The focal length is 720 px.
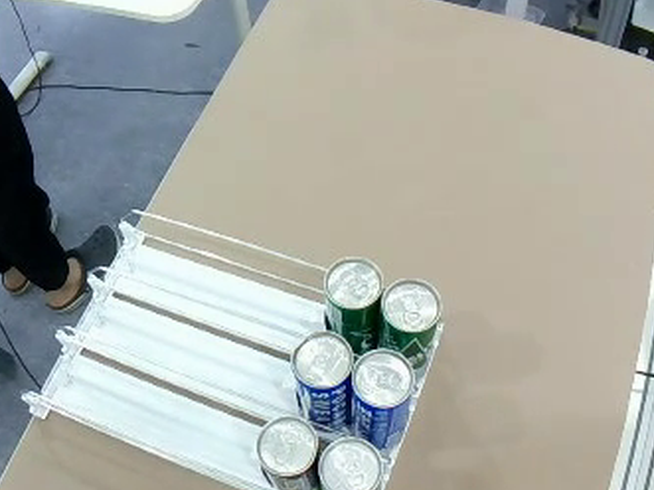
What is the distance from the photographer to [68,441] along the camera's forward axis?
2.275 feet

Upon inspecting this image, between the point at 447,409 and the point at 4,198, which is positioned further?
the point at 4,198

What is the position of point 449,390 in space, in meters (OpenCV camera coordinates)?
(0.128, 0.146, 0.714)

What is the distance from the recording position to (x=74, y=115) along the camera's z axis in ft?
7.147

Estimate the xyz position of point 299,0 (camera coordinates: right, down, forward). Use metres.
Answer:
(-0.035, -0.368, 1.033)

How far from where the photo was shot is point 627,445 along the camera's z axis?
2.650ft

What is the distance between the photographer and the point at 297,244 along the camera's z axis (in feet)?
2.648

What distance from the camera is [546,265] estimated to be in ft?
2.577

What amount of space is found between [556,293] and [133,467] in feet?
1.616

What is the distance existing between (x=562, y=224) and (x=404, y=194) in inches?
7.53

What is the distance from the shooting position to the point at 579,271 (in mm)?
781

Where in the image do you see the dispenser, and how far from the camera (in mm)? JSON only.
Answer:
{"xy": [168, 330], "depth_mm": 751}

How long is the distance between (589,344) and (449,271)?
0.175 m

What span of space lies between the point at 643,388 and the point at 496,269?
0.901ft

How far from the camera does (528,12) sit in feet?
7.494

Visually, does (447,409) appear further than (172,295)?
No

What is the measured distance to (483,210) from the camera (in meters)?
0.825

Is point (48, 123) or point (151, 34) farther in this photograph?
point (151, 34)
